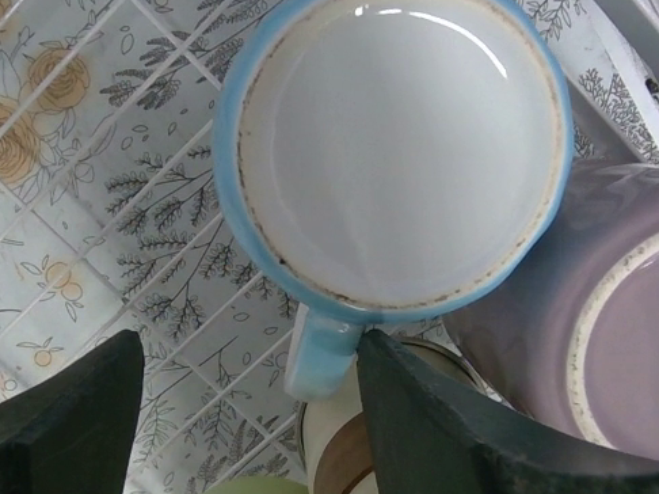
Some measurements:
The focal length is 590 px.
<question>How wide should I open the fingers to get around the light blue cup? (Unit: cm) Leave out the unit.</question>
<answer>8.3</answer>
